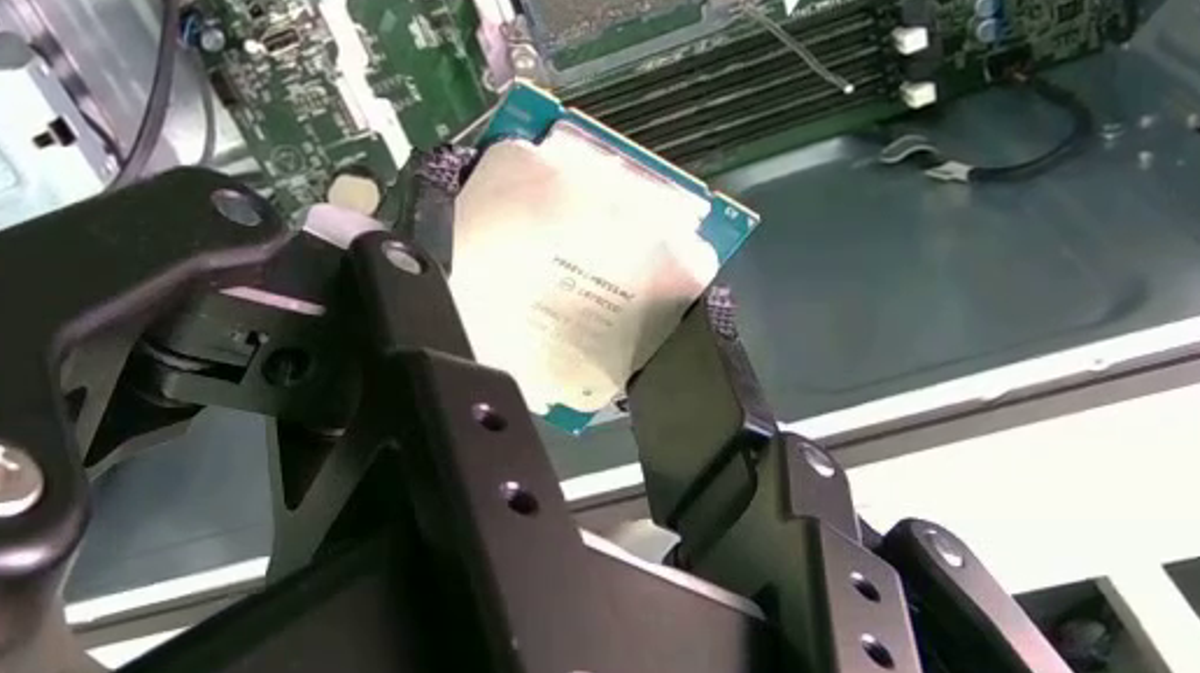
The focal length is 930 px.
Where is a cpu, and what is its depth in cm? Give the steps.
Location: (595, 275)
Endpoints: (455, 199), (673, 329)
Size in pixels = sqrt((673 - 455)^2 + (329 - 199)^2) = 254 px
True size: about 4.2 cm
Depth = focal length * true size / size in pixels = 930 * 4.2 / 254 = 15.4 cm
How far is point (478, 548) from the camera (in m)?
0.07
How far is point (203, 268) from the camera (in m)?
0.10
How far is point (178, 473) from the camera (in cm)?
31.5
